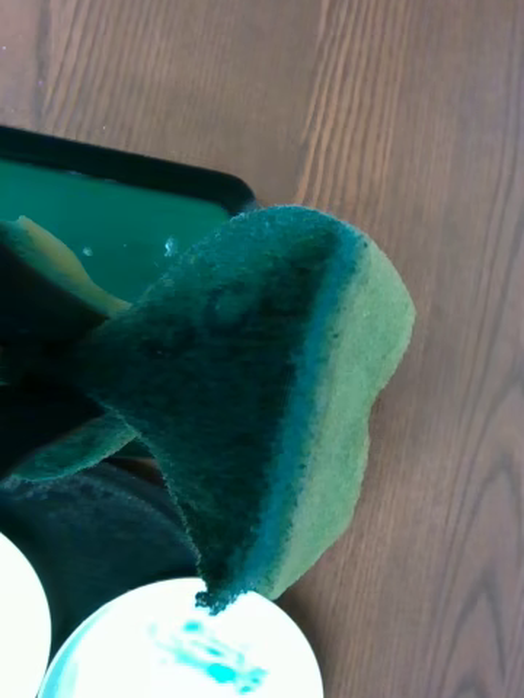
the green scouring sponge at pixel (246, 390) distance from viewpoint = 0.073 meters
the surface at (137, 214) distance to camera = 0.329 meters
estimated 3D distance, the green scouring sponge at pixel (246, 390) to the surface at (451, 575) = 0.436 meters
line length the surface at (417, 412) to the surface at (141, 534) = 0.245 meters
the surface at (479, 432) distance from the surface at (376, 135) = 0.277 meters
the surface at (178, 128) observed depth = 0.342 meters
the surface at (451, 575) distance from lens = 0.419 meters
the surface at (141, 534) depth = 0.324 meters
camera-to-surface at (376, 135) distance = 0.397 meters
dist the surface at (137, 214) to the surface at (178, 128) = 0.071 meters
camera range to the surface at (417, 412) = 0.408 meters
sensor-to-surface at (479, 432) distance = 0.431 meters
